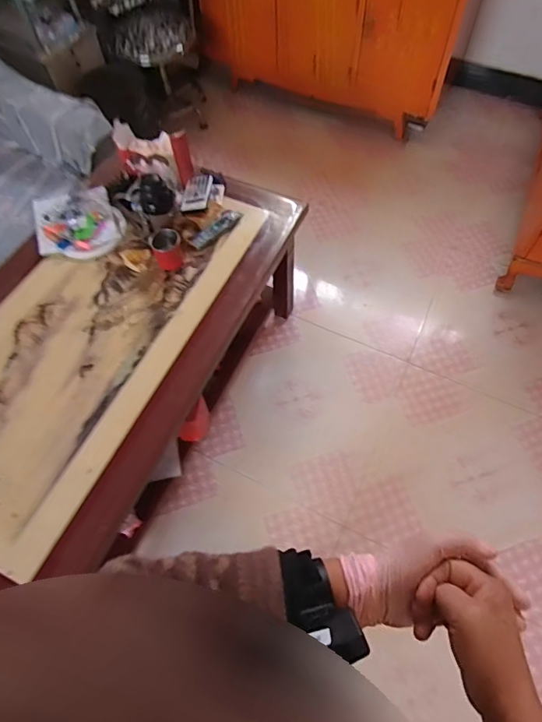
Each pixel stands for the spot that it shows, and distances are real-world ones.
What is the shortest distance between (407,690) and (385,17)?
208.5 cm

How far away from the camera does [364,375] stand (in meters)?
1.47

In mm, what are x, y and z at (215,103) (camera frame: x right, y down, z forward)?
(-251, -1169, 1966)

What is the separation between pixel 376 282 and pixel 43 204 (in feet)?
3.61

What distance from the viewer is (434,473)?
1314 millimetres

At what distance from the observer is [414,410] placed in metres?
1.41

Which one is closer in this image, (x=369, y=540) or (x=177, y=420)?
(x=177, y=420)

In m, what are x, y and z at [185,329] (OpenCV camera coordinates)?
(-0.197, -0.077, 1.047)

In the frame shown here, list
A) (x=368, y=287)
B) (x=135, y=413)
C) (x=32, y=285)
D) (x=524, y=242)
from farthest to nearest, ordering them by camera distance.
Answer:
(x=368, y=287), (x=524, y=242), (x=32, y=285), (x=135, y=413)

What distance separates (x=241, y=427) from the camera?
137.7 cm

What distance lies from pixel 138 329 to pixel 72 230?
0.35 m

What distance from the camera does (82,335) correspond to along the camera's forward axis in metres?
1.05

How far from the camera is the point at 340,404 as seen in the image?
1.43 meters

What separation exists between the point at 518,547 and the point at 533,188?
117.5 cm

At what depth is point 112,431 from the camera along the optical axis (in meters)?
0.95

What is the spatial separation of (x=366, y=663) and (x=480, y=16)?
238.5 cm

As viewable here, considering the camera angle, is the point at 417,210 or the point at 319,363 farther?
the point at 417,210

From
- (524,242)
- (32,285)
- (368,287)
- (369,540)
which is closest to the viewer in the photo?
(32,285)

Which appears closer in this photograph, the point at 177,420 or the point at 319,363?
the point at 177,420

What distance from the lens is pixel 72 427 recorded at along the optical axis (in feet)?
3.10

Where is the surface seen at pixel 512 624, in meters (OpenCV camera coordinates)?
(0.188, 0.203, 0.354)

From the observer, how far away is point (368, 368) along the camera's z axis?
58.26 inches

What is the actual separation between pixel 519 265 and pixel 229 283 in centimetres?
100.0
